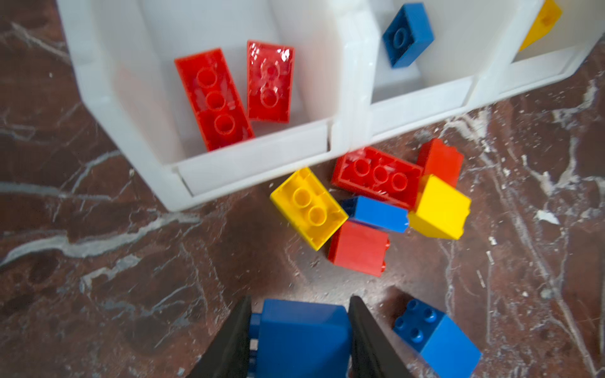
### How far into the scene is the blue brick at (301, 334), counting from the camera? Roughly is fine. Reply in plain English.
The camera is 8 centimetres from the blue brick at (301, 334).

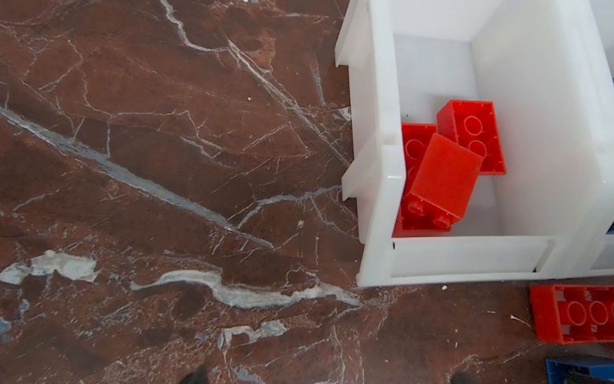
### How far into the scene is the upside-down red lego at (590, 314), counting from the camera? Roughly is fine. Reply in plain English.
The camera is 20 centimetres from the upside-down red lego at (590, 314).

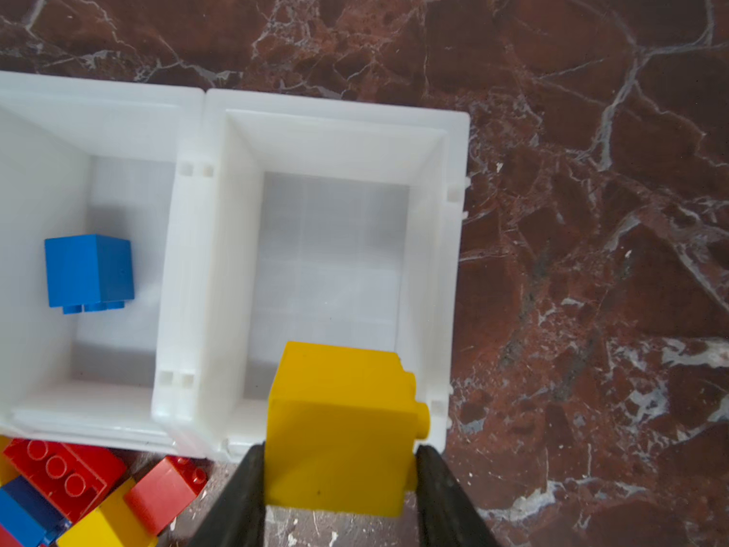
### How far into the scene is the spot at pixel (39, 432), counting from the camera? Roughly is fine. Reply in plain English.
The camera is 17 centimetres from the spot at pixel (39, 432).

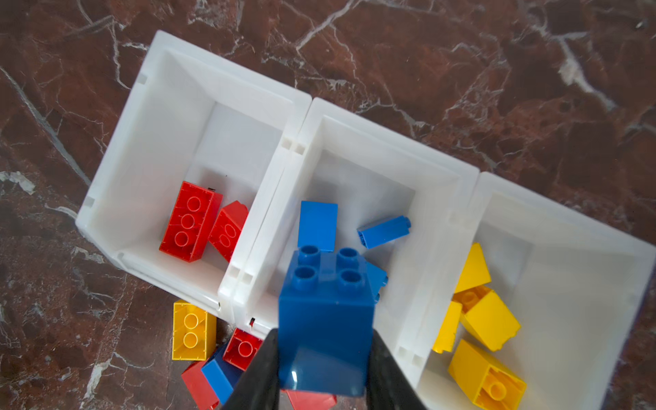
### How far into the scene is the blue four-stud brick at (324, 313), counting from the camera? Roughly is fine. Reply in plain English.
The camera is 7 centimetres from the blue four-stud brick at (324, 313).

